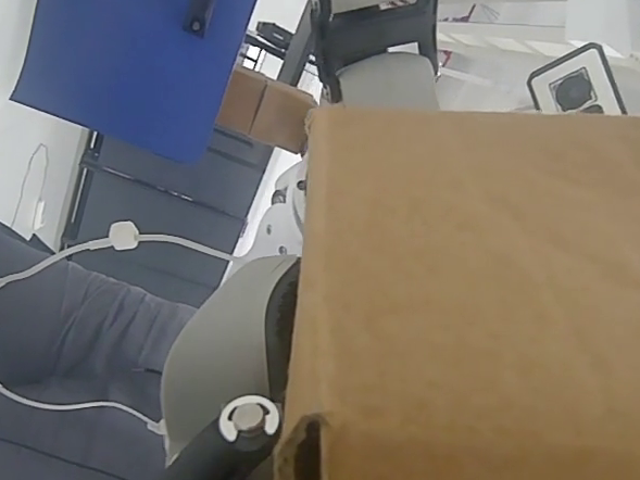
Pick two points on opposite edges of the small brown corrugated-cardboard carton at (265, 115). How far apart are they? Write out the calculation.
True size ≈ 8.6 cm
Endpoints: (256, 140), (278, 82)
Apparent size = √((278 - 256)² + (140 - 82)²) = 62 px
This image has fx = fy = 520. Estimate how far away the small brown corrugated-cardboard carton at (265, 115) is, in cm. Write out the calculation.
Depth = focal length × true size / apparent size = 520 × 8.6 / 62 = 72.1 cm
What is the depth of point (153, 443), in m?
0.709
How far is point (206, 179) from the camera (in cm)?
337.2
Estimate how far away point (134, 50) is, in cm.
50.2
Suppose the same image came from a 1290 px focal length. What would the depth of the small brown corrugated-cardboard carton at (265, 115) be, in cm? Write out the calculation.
Depth = focal length × true size / apparent size = 1290 × 8.6 / 62 = 178.9 cm
